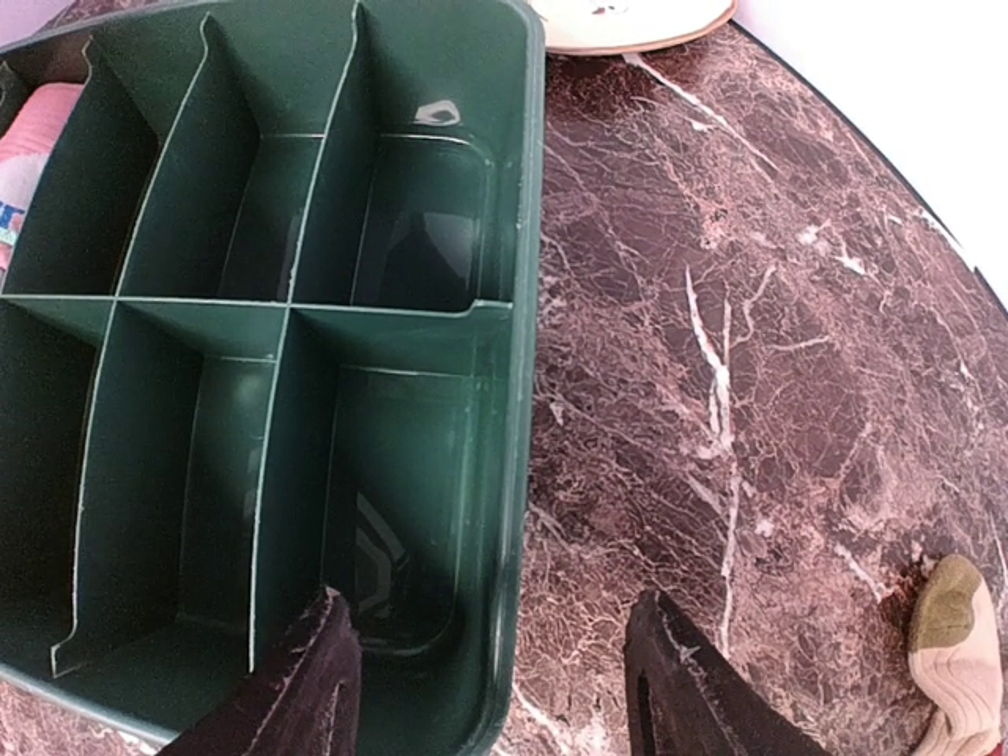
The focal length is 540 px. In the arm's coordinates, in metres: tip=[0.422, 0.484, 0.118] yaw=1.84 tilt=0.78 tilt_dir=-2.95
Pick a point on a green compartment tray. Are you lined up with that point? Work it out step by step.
Green compartment tray: at (166, 489)
Going straight down, the gripper lands at: (487, 641)
Offset right in the picture ≈ -0.114 m
Offset up in the picture ≈ 0.036 m
Picture right, in the arm's axes = (cos(yaw), sin(yaw)) = (cos(1.84), sin(1.84)) = (-0.266, 0.964)
Picture up, in the arm's axes = (-sin(yaw), cos(yaw)) = (-0.964, -0.266)
Move = offset right × picture right + offset up × picture up = -0.114 × (-0.266, 0.964) + 0.036 × (-0.964, -0.266) = (-0.004, -0.119) m
Target = tip + move = (0.422, 0.484) + (-0.004, -0.119) = (0.418, 0.365) m
Length of the move = √((-0.004)² + (-0.119)²) = 0.119 m
Lined up (within 0.02 m)? 0.119 ≥ 0.02, so no
